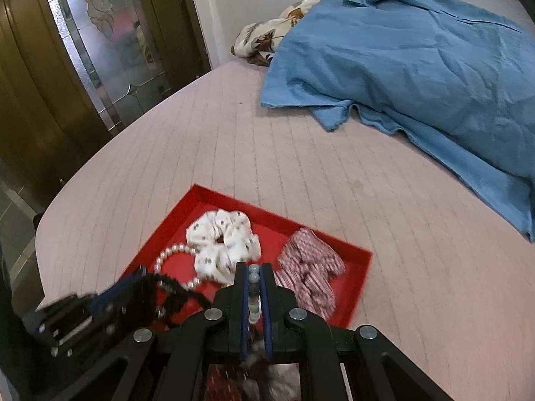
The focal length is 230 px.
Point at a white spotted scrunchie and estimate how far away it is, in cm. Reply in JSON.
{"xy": [221, 235], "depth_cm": 25.1}
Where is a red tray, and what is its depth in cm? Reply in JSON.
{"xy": [273, 230], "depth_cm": 27.2}
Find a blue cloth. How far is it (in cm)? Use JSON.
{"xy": [398, 79], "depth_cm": 29.6}
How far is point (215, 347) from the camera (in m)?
0.062
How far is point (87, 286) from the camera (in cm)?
25.5
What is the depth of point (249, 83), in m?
0.518
